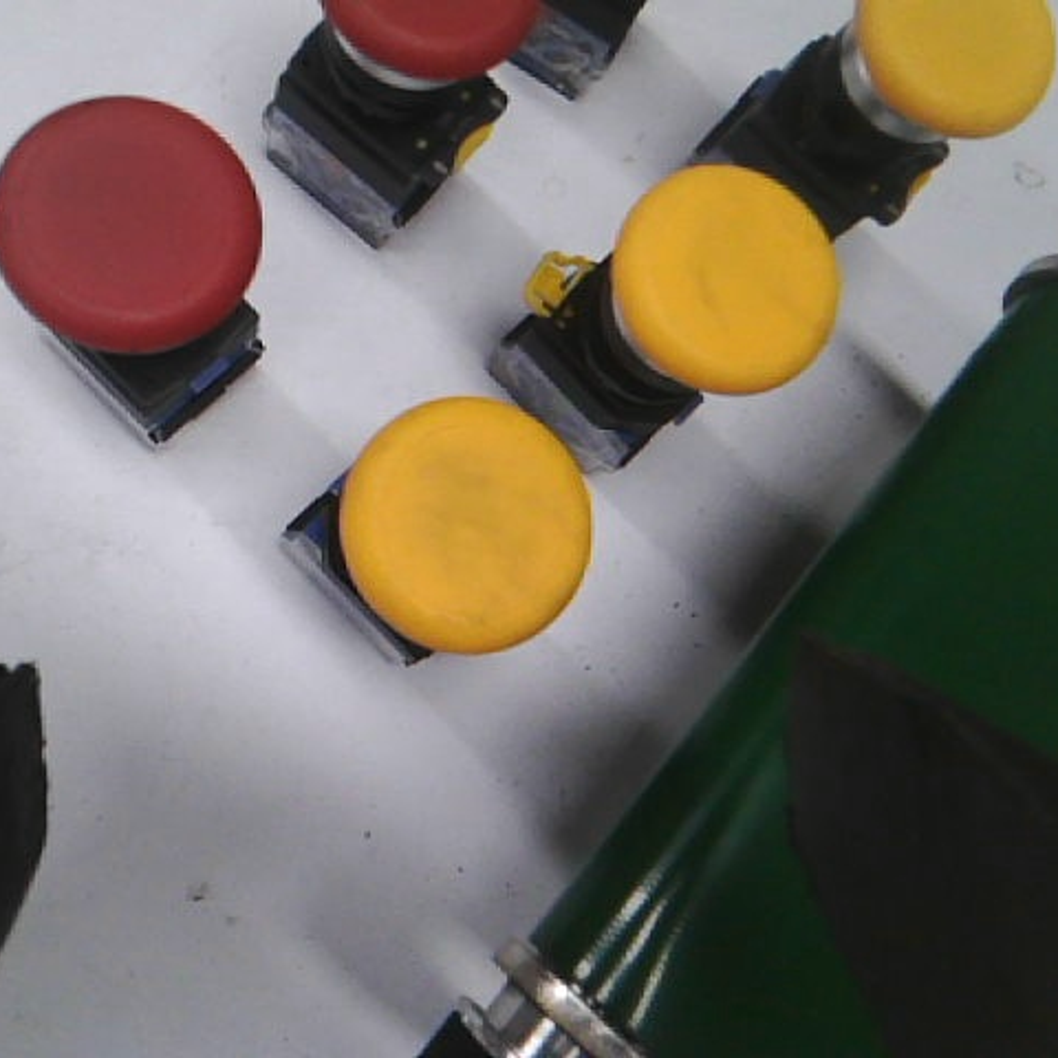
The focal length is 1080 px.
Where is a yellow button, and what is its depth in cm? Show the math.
Location: (463, 508)
Opposite edges: (376, 436), (556, 615)
Size in the image = sqrt((556 - 376)^2 + (615 - 436)^2) = 254 px
Real size ≈ 3.7 cm
Distance = focal length * real size / size in the image = 1080 * 3.7 / 254 = 15.7 cm
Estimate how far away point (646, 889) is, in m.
0.16
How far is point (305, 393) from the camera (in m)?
0.23
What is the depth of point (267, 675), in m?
0.22
